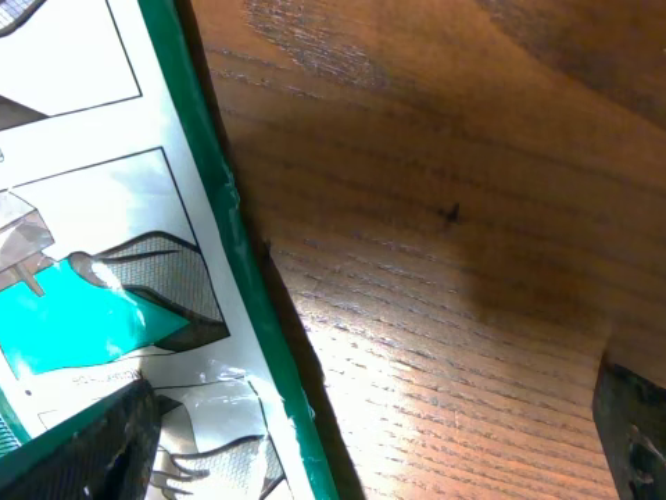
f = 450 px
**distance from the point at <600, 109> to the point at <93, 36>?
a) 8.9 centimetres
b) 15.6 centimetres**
a

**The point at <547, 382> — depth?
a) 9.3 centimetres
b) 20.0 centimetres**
a

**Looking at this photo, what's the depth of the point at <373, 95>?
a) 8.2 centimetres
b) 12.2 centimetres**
a

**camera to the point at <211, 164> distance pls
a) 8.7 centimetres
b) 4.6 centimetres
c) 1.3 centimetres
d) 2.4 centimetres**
a

